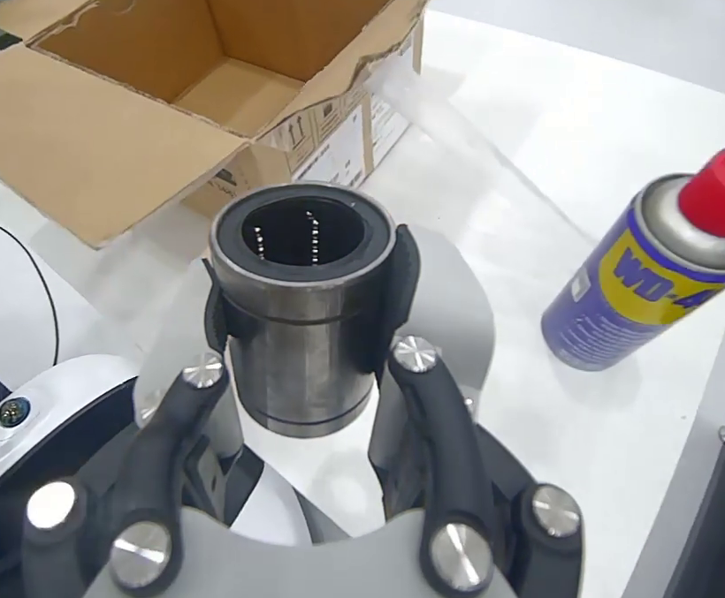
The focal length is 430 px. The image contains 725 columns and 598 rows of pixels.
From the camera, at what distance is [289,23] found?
45.5 cm

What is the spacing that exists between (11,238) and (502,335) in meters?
1.518

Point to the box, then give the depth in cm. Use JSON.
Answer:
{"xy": [263, 28], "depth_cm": 48.1}

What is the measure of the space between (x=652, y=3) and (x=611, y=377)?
81.66 inches

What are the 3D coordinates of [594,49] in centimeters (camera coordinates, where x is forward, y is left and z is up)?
(153.1, -85.4, 91.4)

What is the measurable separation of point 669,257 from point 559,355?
15.0 cm

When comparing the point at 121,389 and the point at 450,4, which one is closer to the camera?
the point at 121,389

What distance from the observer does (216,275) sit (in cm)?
10.6

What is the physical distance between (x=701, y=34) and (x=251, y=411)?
7.193ft

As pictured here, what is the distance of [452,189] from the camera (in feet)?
1.435

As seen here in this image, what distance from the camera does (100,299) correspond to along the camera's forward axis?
1.322 ft

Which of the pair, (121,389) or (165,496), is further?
(121,389)

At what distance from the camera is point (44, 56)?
1.069ft

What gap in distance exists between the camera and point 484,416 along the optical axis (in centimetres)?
33.9

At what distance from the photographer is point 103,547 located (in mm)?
64

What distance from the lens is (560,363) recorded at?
0.353 m

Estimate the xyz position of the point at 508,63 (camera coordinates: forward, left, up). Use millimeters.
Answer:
(518, -180, 293)

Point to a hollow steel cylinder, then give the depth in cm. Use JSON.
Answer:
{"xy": [298, 311], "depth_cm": 9.6}

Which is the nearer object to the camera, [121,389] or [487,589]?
[487,589]
